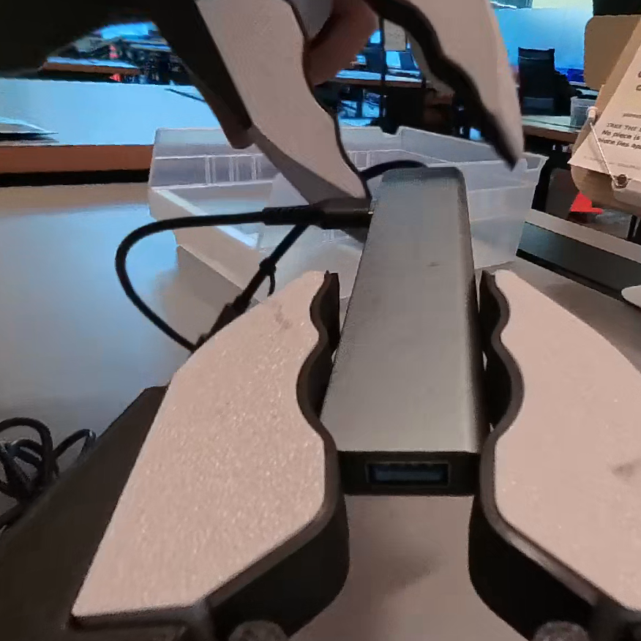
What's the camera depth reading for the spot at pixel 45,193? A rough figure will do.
Roughly 72 cm from the viewpoint.

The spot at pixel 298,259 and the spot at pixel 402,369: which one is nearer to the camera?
The spot at pixel 402,369, by the look of it.

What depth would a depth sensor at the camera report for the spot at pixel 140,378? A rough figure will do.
It's 35 cm away.

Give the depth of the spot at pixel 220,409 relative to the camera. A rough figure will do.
Approximately 9 cm.

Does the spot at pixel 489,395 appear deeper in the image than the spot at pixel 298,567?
yes

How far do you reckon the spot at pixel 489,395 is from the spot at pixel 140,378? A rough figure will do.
It comes to 28 cm.

